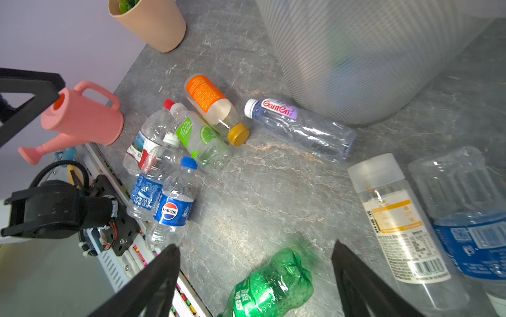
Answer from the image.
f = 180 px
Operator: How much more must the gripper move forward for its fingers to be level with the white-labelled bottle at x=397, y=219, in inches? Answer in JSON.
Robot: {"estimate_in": 3.3}
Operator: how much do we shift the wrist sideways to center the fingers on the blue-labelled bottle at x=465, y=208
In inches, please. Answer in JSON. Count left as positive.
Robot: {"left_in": -8.6}
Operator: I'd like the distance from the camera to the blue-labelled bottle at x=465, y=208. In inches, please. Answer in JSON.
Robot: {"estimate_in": 7.2}
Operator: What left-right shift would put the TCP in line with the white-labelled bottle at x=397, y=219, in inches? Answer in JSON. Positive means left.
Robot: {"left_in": -6.3}
